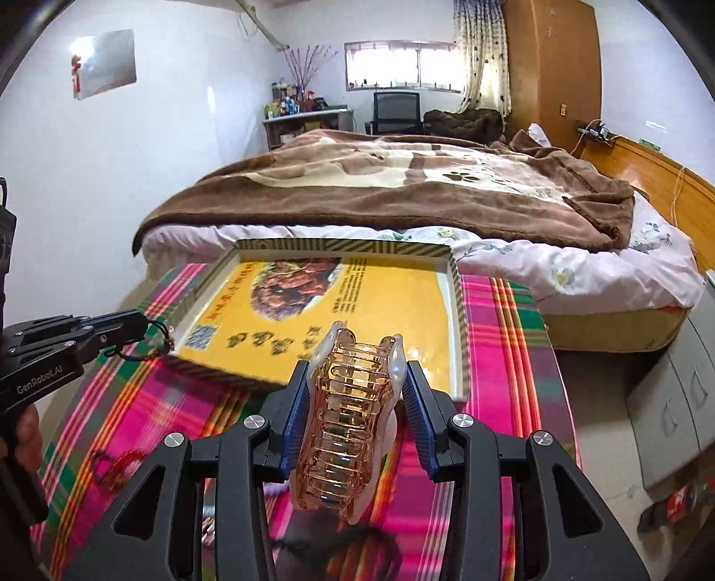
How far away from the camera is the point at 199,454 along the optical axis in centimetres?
6.1

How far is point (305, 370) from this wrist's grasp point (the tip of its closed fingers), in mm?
32

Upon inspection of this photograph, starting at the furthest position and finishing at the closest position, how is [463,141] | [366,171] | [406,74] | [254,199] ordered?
[406,74], [463,141], [366,171], [254,199]

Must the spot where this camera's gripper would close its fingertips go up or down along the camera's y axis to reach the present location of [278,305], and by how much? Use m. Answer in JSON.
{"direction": "up", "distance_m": 0.030}

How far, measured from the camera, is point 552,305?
477 mm

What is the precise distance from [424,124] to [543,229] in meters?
1.946

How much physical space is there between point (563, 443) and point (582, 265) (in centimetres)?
48.8

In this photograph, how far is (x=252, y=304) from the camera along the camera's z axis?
32.9 cm

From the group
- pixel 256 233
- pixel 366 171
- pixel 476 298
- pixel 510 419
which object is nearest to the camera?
pixel 510 419

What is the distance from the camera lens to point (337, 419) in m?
0.099

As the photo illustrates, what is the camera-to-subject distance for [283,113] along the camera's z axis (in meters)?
2.060

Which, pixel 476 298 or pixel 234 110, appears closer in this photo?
pixel 476 298

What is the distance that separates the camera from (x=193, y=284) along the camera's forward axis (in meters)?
0.385

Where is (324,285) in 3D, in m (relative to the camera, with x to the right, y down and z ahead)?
(-0.040, -0.018, 0.349)

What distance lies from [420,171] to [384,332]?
0.835m

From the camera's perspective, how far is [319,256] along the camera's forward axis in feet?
1.305

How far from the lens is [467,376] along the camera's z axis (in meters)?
0.200

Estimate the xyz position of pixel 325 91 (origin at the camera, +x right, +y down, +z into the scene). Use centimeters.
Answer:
(-29.1, -203.4, 210.9)

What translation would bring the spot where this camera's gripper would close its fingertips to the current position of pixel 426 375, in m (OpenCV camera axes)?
(0.065, 0.034, 0.113)

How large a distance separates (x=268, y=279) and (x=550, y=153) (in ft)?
5.706

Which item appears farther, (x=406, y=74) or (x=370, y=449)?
(x=406, y=74)

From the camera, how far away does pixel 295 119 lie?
2125mm

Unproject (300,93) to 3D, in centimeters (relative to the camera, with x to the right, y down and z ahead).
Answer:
(-53.7, -202.4, 209.8)

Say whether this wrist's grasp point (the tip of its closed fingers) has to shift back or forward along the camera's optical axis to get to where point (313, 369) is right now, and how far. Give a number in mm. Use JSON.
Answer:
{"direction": "back", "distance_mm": 23}

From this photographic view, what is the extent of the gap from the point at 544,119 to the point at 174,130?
2.385m

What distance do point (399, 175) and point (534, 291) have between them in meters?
0.595

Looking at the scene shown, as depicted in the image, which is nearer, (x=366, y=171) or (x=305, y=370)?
(x=305, y=370)
